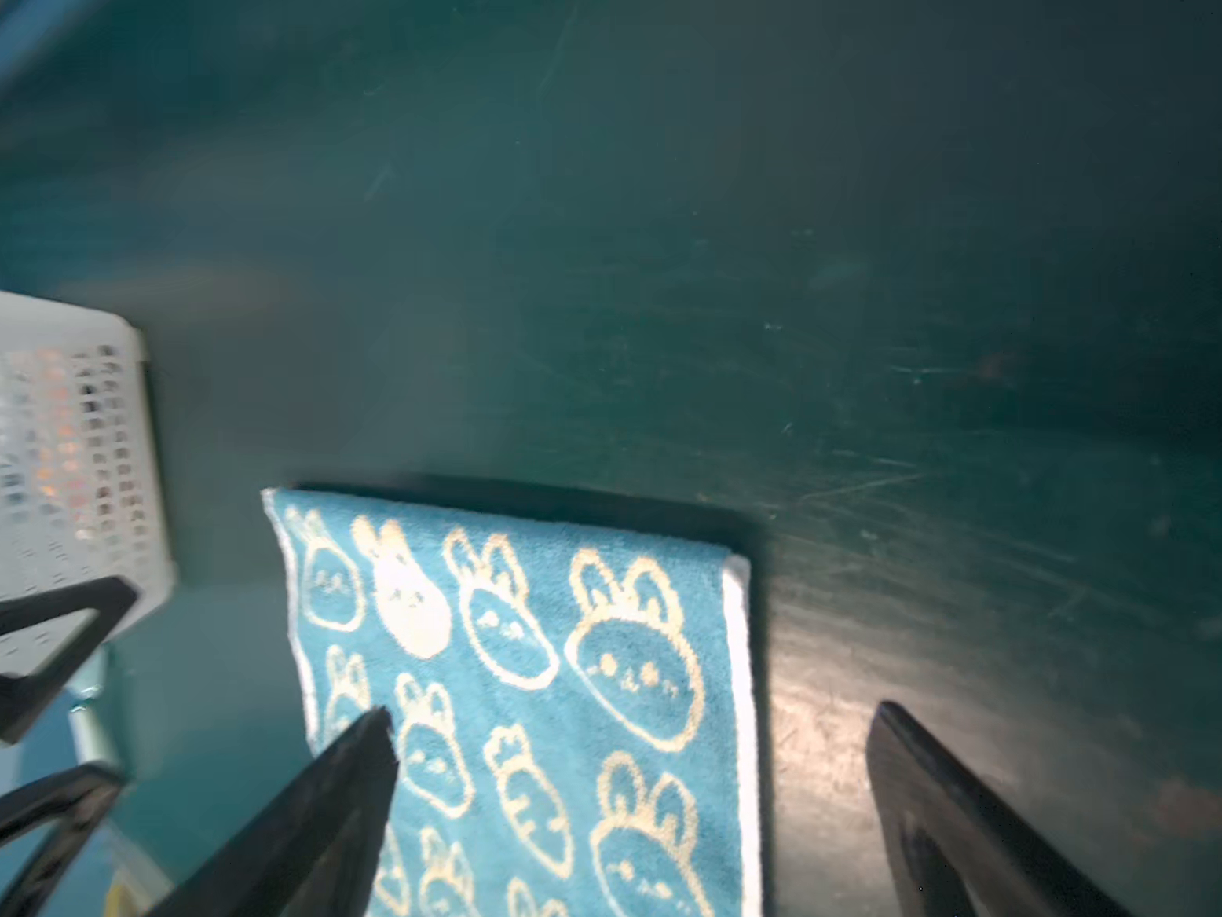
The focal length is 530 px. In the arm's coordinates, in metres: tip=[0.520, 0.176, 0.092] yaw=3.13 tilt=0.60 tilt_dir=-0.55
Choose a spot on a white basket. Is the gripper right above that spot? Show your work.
White basket: at (10, 482)
Going straight down, the gripper lands at: (732, 586)
Error right in the picture: about -0.383 m
Error up in the picture: about -0.005 m, ignoring height (the point only appears above the landing spot because of the viewpoint)
Picture right, in the arm's axes = (cos(yaw), sin(yaw)) = (cos(3.13), sin(3.13)) = (-1.000, 0.012)
Picture up, in the arm's axes = (-sin(yaw), cos(yaw)) = (-0.012, -1.000)
Move = error right * picture right + error up * picture up = -0.383 * (-1.000, 0.012) + (-0.005) * (-0.012, -1.000) = (0.383, 0.000) m
Target = tip + move = (0.520, 0.176) + (0.383, 0.000) = (0.903, 0.176) m
Length of the move = sqrt(0.383^2 + 0.000^2) = 0.383 m
Lined up (within 0.02 m)? 0.383 >= 0.02, so no
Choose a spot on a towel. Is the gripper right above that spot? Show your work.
Towel: at (549, 650)
Going straight down, the gripper lands at: (732, 586)
Error right in the picture: about -0.071 m
Error up in the picture: about -0.041 m
Picture right, in the arm's axes = (cos(yaw), sin(yaw)) = (cos(3.13), sin(3.13)) = (-1.000, 0.012)
Picture up, in the arm's axes = (-sin(yaw), cos(yaw)) = (-0.012, -1.000)
Move = error right * picture right + error up * picture up = -0.071 * (-1.000, 0.012) + (-0.041) * (-0.012, -1.000) = (0.071, 0.040) m
Target = tip + move = (0.520, 0.176) + (0.071, 0.040) = (0.591, 0.216) m
Length of the move = sqrt(0.071^2 + 0.040^2) = 0.081 m
Lined up (within 0.02 m)? 0.081 >= 0.02, so no
